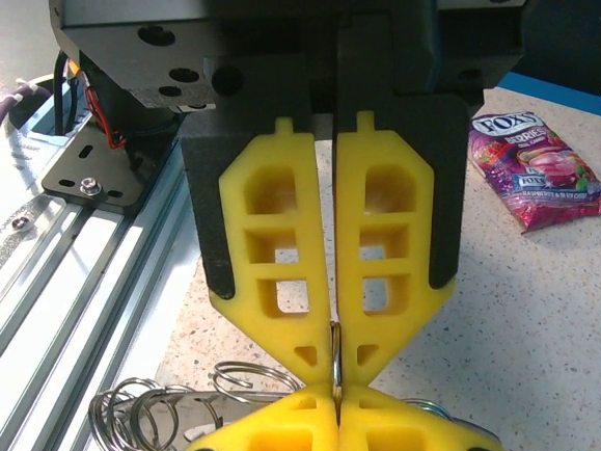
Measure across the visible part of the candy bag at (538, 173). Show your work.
Actual span ≈ 14.5 cm
Opposite edges: (493, 114), (572, 218)
Span in the image = √((572 − 493)² + (218 − 114)²) = 131 px
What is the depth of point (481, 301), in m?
0.329
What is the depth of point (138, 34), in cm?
7.6
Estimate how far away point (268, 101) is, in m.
0.079
